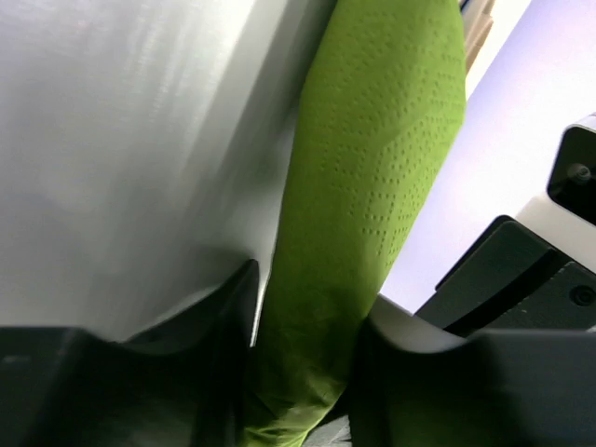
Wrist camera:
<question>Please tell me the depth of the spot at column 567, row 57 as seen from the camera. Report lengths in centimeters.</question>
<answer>Approx. 60 cm.</answer>
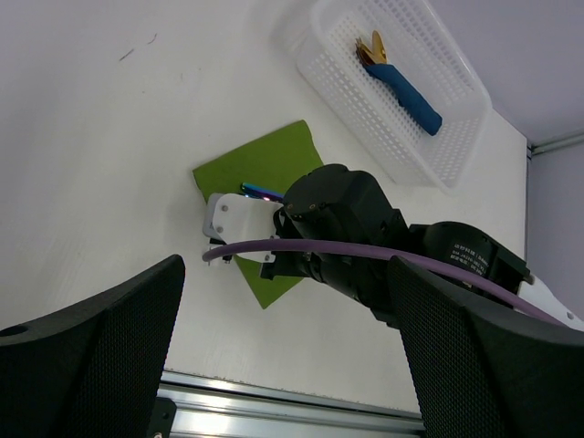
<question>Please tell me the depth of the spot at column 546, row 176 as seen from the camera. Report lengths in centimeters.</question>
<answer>Approx. 96 cm.</answer>
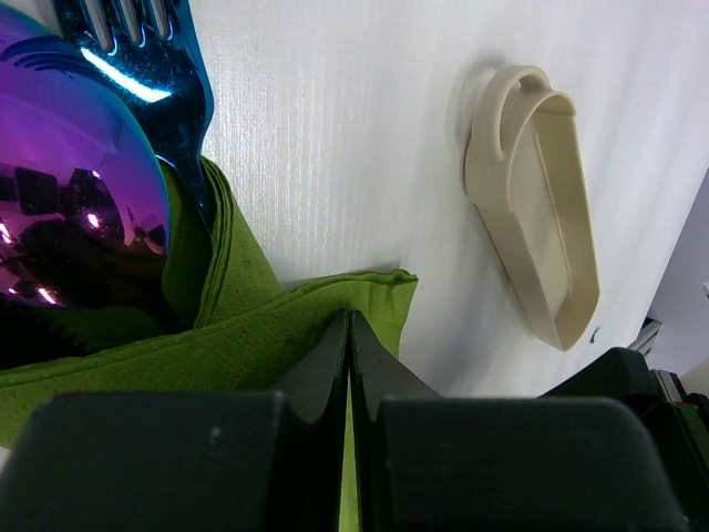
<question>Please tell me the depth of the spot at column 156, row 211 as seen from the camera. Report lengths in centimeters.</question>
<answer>Approx. 9 cm.</answer>
